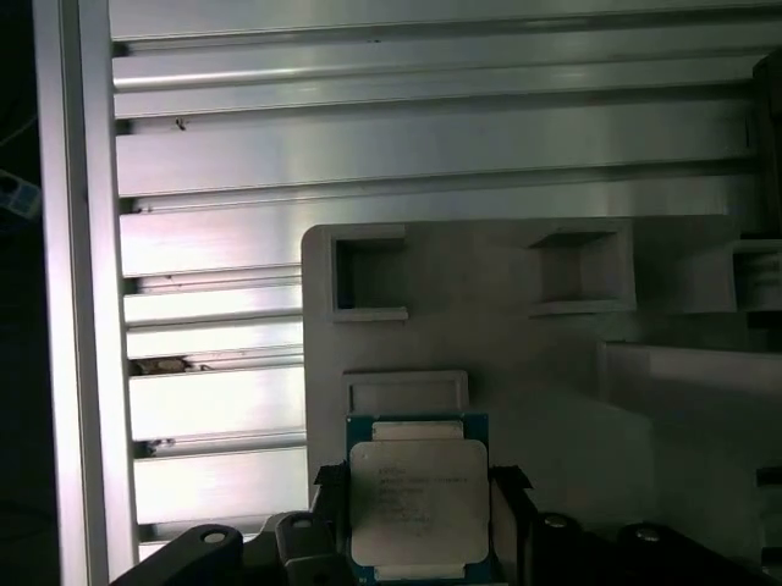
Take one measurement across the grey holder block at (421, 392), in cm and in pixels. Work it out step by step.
Real span: about 5.4 cm
Endpoints: (347, 394), (467, 391)
Span in pixels = sqrt((467 - 347)^2 + (394 - 391)^2) = 120 px
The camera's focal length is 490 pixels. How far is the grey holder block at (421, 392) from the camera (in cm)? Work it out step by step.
Distance from the camera = focal length * real span / span in pixels = 490 * 5.4 / 120 = 22.1 cm
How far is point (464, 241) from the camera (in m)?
0.233
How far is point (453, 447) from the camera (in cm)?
14.5
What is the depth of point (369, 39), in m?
0.244
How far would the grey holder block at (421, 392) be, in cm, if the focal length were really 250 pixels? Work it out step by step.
Distance from the camera = focal length * real span / span in pixels = 250 * 5.4 / 120 = 11.2 cm
